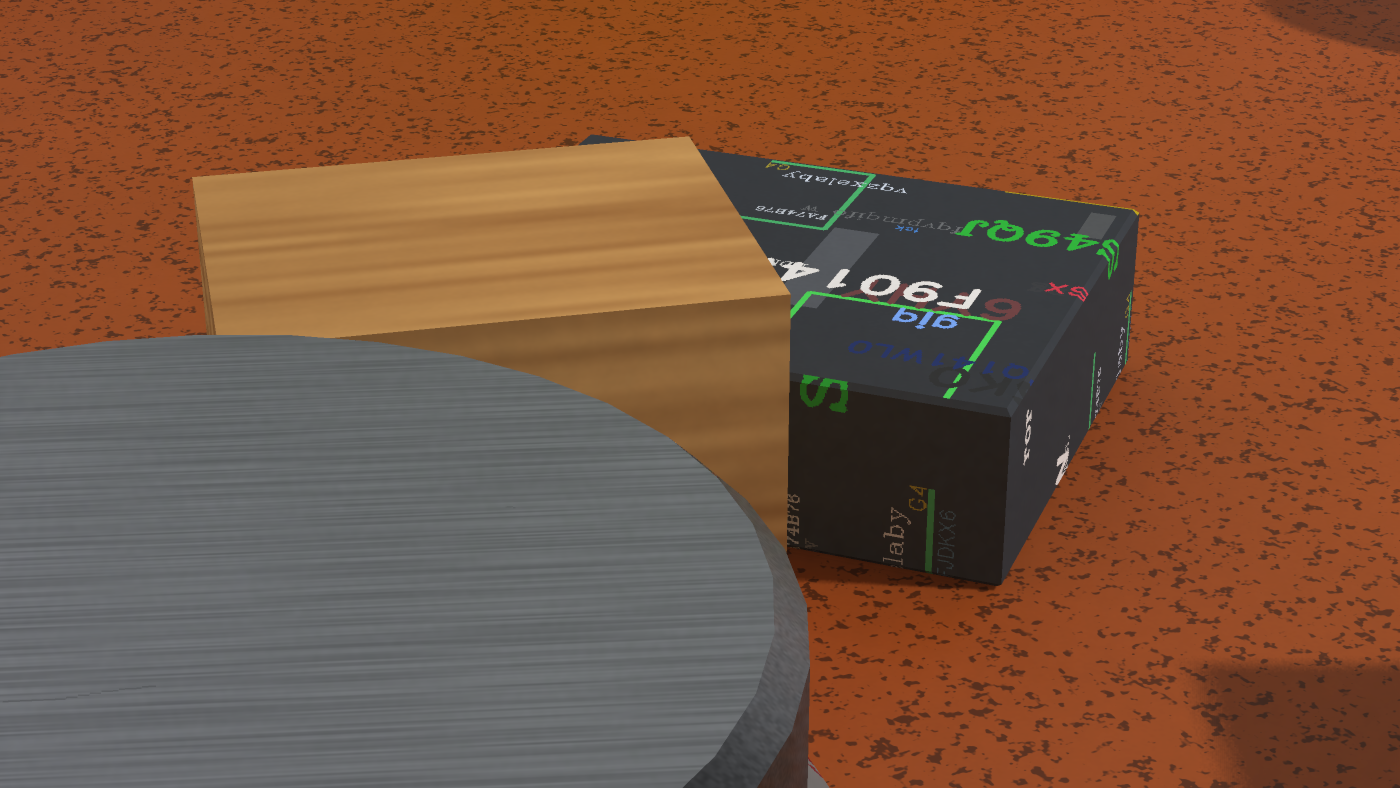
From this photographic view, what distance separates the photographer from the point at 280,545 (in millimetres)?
154

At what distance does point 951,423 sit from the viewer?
0.328 m

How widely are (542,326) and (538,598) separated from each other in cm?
12.0

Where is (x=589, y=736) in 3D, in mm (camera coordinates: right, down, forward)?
(-6, 18, 135)

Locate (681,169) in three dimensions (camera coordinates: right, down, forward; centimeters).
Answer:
(-0.2, -2.6, 30.4)

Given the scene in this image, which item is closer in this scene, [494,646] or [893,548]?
[494,646]

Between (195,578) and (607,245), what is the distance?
13.7 cm

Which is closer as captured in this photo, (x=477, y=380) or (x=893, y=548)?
(x=477, y=380)

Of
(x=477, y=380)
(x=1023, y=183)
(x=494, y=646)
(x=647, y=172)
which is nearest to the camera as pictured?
(x=494, y=646)

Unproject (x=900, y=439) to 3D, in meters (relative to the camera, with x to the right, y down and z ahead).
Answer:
(0.025, 0.006, 0.332)

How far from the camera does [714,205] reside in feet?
0.964

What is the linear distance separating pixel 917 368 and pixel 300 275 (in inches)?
3.64

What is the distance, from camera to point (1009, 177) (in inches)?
18.33

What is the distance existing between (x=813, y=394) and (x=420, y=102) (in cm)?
18.9

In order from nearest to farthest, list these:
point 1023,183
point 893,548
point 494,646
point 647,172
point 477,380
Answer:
point 494,646
point 477,380
point 647,172
point 893,548
point 1023,183

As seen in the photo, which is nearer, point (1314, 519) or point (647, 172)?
point (647, 172)

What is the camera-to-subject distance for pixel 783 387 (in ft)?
0.906

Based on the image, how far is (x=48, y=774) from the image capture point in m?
0.132

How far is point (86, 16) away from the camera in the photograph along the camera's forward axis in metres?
0.549

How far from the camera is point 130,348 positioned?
0.584ft

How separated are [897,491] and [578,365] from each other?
7.7cm

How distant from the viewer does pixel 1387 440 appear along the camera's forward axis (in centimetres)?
37.4

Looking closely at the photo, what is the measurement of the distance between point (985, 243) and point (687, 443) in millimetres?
108
